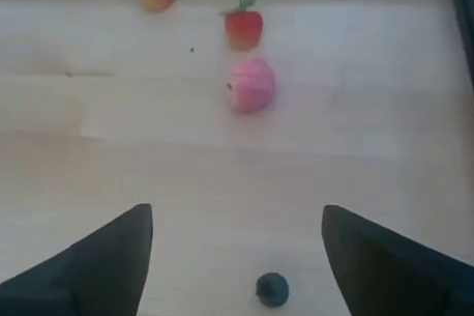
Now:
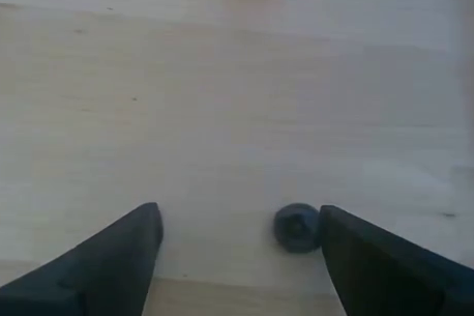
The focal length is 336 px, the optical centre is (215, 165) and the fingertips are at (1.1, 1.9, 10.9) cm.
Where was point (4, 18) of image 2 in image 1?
[95, 147]
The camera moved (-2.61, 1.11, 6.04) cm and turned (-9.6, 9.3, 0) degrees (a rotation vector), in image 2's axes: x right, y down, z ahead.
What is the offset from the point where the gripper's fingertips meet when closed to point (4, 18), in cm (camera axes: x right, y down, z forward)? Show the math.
In image 1: (95, 147)
Lens distortion: small
Without the rotation = (95, 147) rotated by (9.6, -9.3, 0) degrees = (25, 86)
Shift in y = 86 - 18 = 68 px
Pixels from centre = 86 - 165 = -79 px
Depth = (focal length * move down - pixels from centre * move ahead) / shift = (336 * 1.11 - (-79) * 6.04) / 68 = (372.96 - (-477.16)) / 68 = 850.12 / 68 = 12.5 cm
Right of the camera = (x - centre x) * depth / focal length = (4 - 215) * 12.5 / 336 = -7.8 cm
Down from the camera = (y - centre y) * depth / focal length = (18 - 165) * 12.5 / 336 = -5.5 cm
Offset = (right, down, depth) - fingertips = (-7.8, -5.5, 12.5) - (1.1, 1.9, 10.9) = (-8.9, -7.4, 1.6) cm
Is that point where the fingertips would close? no
